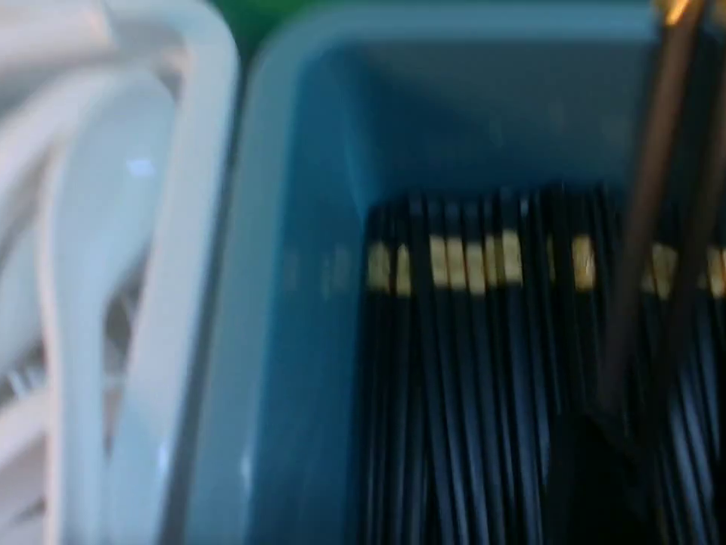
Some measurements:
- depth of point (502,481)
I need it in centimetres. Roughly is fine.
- 24cm
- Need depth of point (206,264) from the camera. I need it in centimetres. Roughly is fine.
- 19cm
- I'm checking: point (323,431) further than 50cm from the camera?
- No
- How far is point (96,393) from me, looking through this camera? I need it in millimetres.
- 180mm
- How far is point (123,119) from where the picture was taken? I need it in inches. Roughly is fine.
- 9in
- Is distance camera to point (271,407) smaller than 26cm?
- Yes
